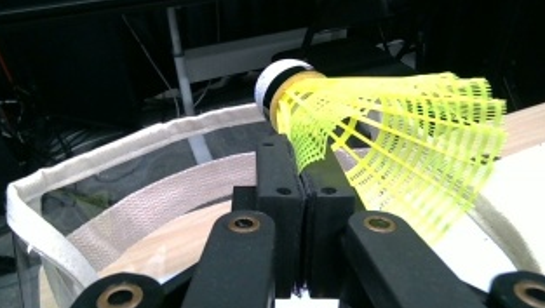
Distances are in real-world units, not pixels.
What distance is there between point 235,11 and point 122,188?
163.7 cm

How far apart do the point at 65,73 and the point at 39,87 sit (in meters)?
0.188

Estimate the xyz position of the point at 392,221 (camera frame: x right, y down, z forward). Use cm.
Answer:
(2.4, 1.4, 7.6)

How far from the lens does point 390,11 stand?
111.4cm

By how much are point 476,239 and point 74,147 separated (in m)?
1.763

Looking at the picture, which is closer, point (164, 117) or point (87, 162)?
point (87, 162)

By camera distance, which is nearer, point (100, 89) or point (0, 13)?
point (0, 13)

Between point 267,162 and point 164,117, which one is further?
point 164,117

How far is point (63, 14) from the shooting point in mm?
829

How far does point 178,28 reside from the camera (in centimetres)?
150.1

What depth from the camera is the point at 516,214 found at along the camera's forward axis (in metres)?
0.390

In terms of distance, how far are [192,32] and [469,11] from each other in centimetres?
109.3

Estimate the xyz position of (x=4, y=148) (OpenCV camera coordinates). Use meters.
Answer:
(-0.959, -0.019, 1.323)

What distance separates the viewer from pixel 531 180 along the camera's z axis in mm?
434

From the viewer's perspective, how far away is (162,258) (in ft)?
1.256

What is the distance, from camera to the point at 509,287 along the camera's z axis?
0.061 m

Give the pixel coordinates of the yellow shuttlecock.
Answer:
(390,143)

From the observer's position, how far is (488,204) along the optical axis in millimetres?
113
